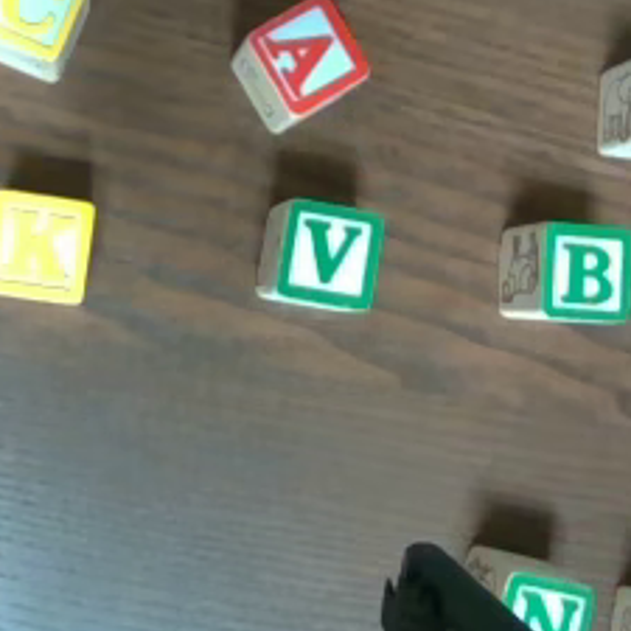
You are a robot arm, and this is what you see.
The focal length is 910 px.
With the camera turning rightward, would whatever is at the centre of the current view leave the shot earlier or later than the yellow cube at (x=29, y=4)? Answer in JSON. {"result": "later"}
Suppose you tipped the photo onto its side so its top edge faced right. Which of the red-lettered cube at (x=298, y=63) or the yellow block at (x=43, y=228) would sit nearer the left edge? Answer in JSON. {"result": "the yellow block"}
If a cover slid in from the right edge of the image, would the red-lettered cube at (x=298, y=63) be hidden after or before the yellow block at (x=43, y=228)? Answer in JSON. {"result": "before"}
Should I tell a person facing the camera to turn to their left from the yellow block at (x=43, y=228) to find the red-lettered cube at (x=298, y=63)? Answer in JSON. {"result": "yes"}
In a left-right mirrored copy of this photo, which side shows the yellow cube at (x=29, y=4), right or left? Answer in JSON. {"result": "right"}
